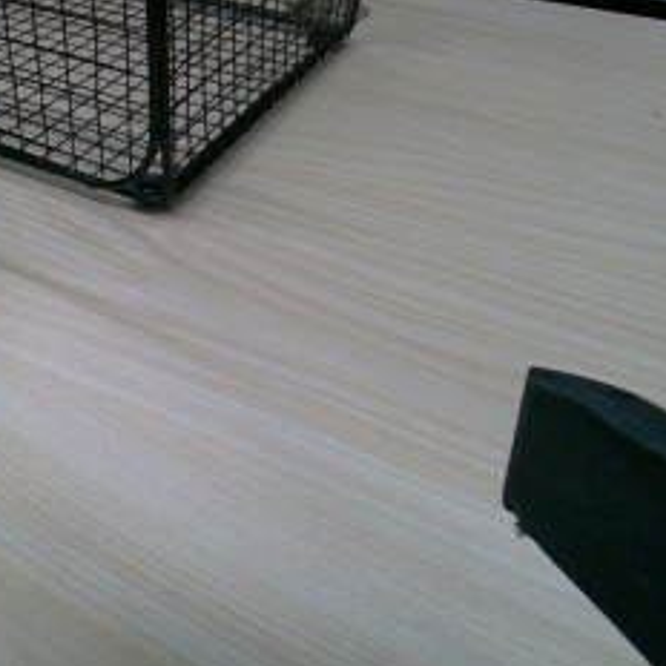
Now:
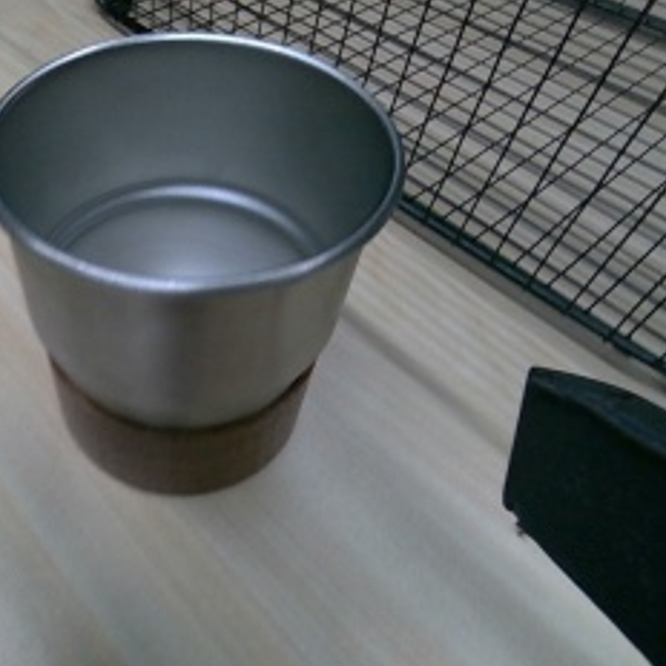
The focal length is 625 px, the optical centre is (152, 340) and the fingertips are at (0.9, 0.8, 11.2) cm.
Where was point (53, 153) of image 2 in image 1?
out of view
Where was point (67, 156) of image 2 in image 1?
out of view
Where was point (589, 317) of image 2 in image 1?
[60, 166]
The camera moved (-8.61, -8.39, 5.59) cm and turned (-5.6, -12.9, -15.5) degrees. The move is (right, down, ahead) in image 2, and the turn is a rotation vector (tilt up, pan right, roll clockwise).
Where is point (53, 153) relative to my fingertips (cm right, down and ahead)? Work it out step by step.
Match in image 1: out of view, so can't triangulate
Depth by eye: about 14.1 cm
Right of the camera = (x - centre x) * depth / focal length = (53 - 152) * 14.1 / 625 = -2.2 cm
Down from the camera = (y - centre y) * depth / focal length = (153 - 340) * 14.1 / 625 = -4.2 cm
From the fingertips = (right, down, depth) - fingertips = (-2.2, -4.2, 14.1) - (0.9, 0.8, 11.2) = (-3.1, -5.0, 2.9) cm
If I closed now, would that point be between the fingertips? no
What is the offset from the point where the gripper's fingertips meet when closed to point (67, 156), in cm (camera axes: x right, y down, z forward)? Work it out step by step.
Match in image 1: out of view, so can't triangulate
Depth by eye: about 14.5 cm
Right of the camera = (x - centre x) * depth / focal length = (67 - 152) * 14.5 / 625 = -2.0 cm
Down from the camera = (y - centre y) * depth / focal length = (156 - 340) * 14.5 / 625 = -4.3 cm
From the fingertips = (right, down, depth) - fingertips = (-2.0, -4.3, 14.5) - (0.9, 0.8, 11.2) = (-2.9, -5.1, 3.3) cm
If I closed now, would that point be between the fingertips? no
